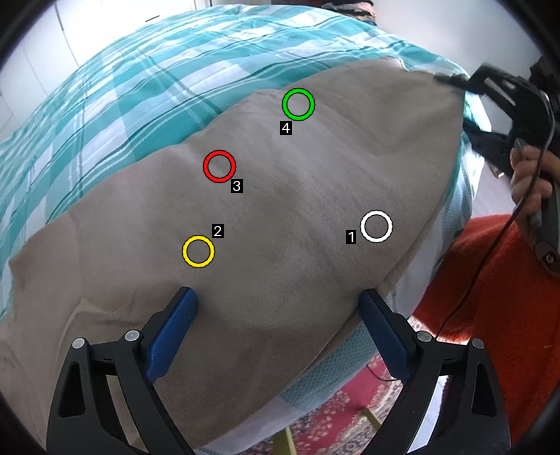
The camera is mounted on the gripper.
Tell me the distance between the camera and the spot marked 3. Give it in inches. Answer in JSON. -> {"result_in": 5.2}
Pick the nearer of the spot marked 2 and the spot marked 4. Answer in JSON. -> {"result": "spot marked 2"}
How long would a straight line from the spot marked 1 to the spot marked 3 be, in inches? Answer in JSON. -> {"result_in": 4.0}
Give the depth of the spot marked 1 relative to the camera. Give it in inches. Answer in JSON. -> {"result_in": 4.2}
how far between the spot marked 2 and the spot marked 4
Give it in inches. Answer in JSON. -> {"result_in": 5.8}
